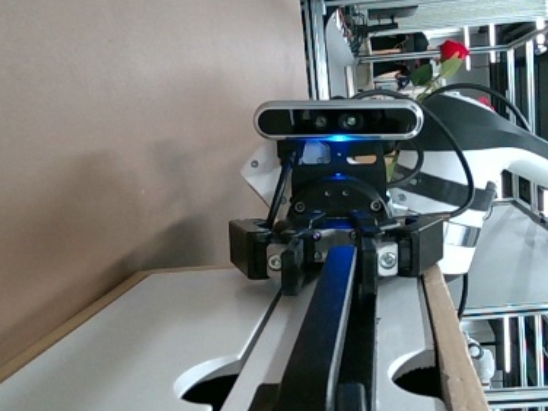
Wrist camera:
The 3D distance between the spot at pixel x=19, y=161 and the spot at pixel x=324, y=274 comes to 17.4cm.
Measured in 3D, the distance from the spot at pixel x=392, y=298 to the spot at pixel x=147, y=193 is 23.1cm.
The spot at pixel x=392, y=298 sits 28.7cm from the camera.
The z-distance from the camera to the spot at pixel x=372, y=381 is 19.2cm.
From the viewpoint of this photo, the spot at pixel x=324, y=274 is 21.7cm away.
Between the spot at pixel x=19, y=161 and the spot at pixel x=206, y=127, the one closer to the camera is the spot at pixel x=19, y=161.
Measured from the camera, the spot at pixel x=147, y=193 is 44.7cm away.
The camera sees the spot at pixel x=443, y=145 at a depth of 47.6cm.
